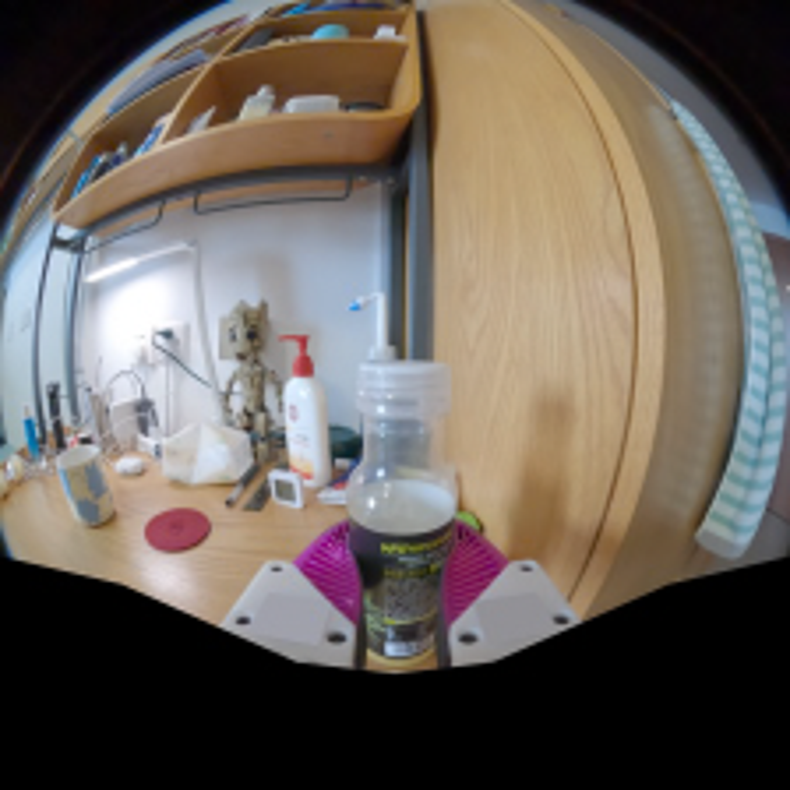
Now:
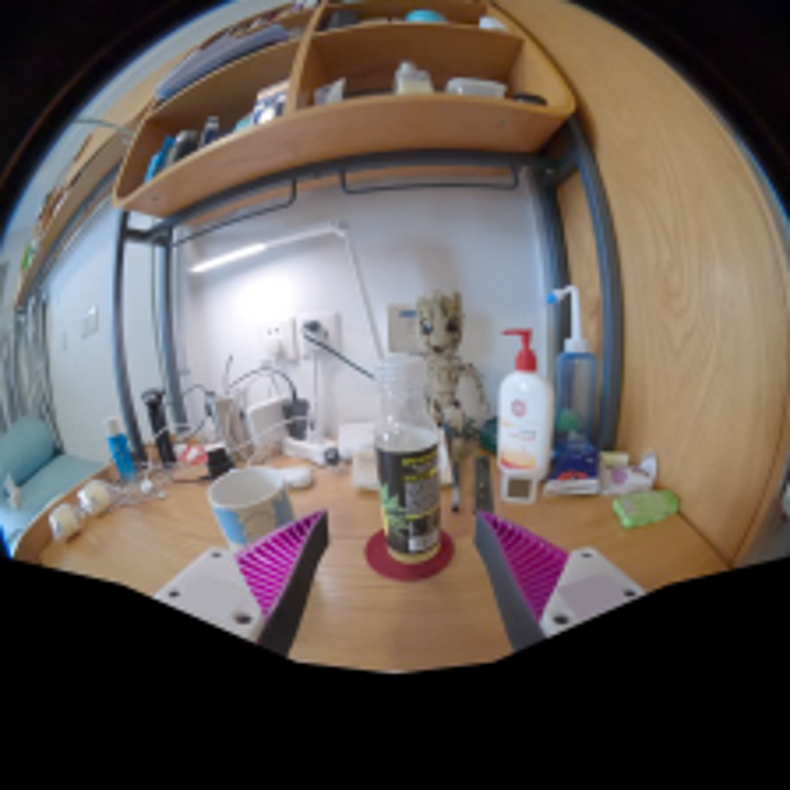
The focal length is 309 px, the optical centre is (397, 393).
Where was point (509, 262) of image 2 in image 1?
[346, 274]
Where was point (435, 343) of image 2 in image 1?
[238, 350]
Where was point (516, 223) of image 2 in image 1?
[360, 235]
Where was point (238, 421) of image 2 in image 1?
[103, 415]
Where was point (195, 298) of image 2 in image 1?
[93, 303]
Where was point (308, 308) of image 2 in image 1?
[166, 317]
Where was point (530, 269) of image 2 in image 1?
[368, 281]
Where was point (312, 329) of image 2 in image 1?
[165, 336]
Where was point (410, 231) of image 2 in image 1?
[256, 245]
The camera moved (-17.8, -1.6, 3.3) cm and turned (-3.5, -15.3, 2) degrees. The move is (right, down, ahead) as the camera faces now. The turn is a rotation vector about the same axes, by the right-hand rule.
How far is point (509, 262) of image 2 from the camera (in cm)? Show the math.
Match in image 1: (346, 274)
Lens distortion: too large to triangulate
Estimated depth ~ 54.1 cm
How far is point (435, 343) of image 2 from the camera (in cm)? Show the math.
Match in image 1: (238, 350)
Lens distortion: too large to triangulate
Estimated depth ~ 42.9 cm
